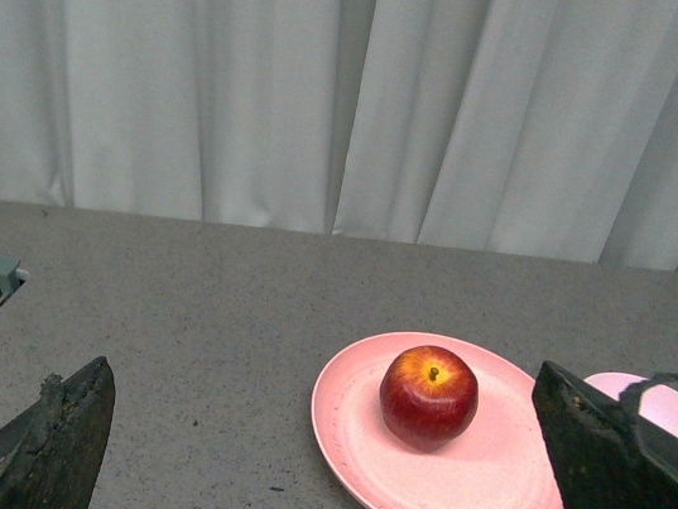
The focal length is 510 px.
### From the camera's perspective on the wrist, up or down to point at the salmon-pink plate @ [482, 494]?
down

### From the camera's perspective on the wrist, up or down to point at the apple?
down

### If I wanted my jaws lined up with the apple, how far would I slide sideways?
right: 0.11 metres

### How far does the arm still need to advance before the fingertips are even with the apple?
roughly 0.23 metres

### what's the forward distance to the salmon-pink plate @ [482, 494] from the fingertips along the tool axis
roughly 0.18 metres

### Relative to my gripper, is the salmon-pink plate @ [482, 494] on the left or the right?
right

